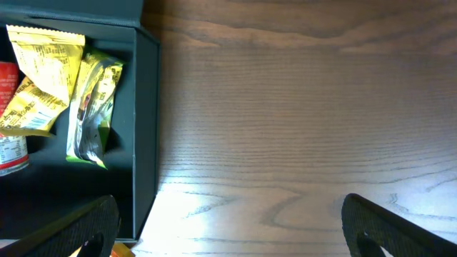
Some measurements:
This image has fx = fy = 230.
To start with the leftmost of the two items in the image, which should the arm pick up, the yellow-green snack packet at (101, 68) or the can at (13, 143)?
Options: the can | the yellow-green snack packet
the can
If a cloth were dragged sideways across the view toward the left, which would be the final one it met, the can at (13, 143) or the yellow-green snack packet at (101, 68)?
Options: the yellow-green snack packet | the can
the can
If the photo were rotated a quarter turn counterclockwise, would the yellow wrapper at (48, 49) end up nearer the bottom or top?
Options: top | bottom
bottom
